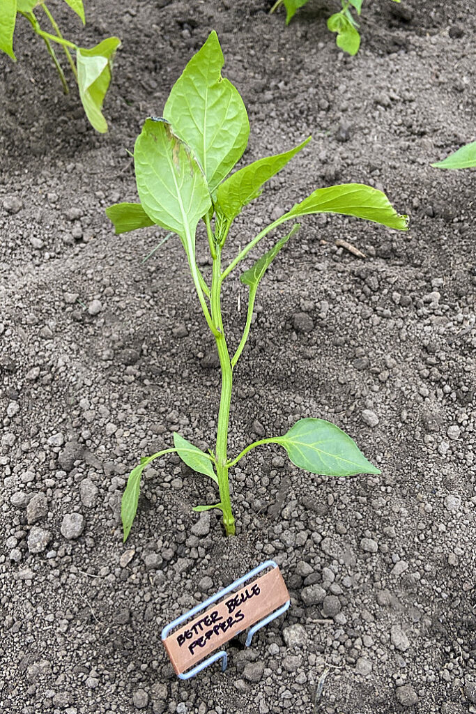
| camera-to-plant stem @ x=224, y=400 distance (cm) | 67 |
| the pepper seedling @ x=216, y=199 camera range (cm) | 67 |
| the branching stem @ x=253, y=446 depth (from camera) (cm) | 67 |
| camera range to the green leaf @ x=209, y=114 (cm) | 66 |
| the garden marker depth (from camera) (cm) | 64 |
